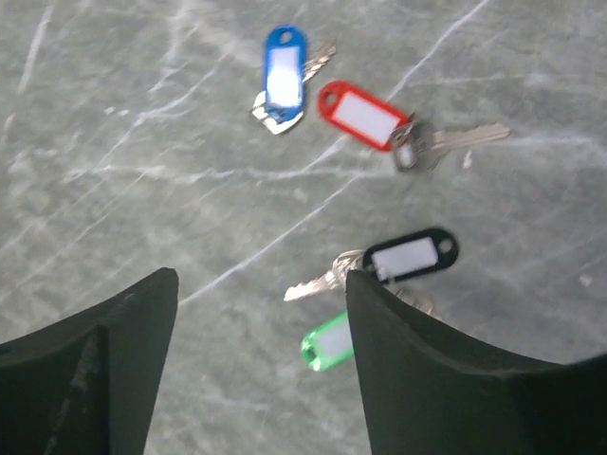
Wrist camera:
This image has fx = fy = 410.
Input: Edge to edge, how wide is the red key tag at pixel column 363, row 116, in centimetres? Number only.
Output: 2.1
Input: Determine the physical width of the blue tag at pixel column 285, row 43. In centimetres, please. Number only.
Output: 2.1
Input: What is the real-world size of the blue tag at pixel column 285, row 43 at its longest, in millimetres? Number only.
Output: 49
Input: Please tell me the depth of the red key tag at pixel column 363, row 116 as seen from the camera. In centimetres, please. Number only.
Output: 20.5
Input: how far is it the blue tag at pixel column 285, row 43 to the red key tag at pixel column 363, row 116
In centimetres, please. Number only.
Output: 5.6
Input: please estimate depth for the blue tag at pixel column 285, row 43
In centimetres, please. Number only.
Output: 21.2
